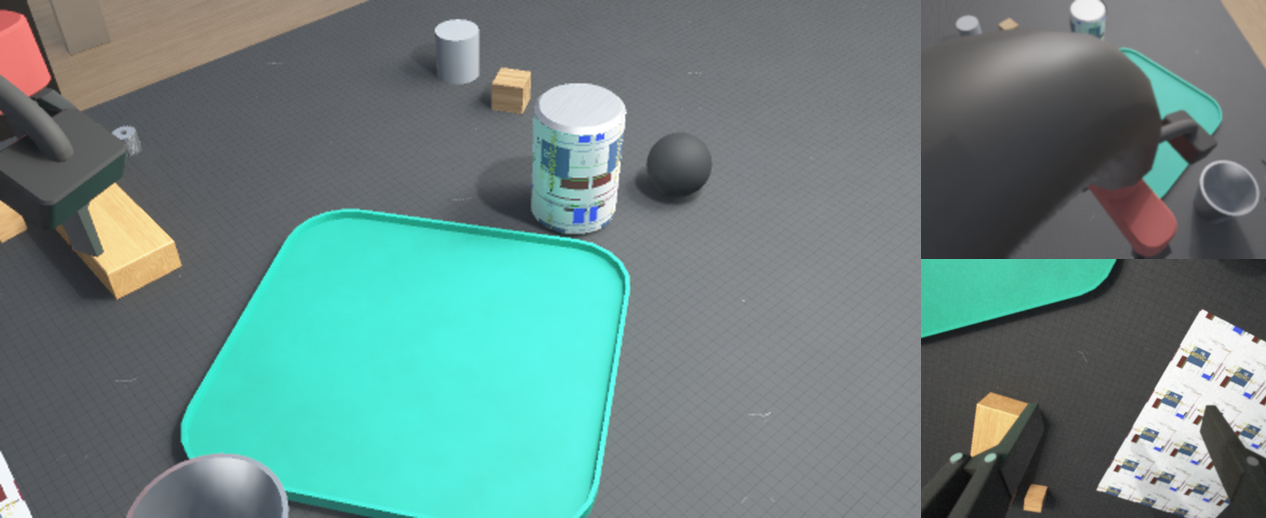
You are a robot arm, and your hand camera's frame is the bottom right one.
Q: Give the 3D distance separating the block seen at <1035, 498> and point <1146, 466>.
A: 16.6 cm
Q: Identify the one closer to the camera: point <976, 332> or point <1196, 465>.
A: point <976, 332>
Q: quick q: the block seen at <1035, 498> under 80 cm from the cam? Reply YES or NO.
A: YES
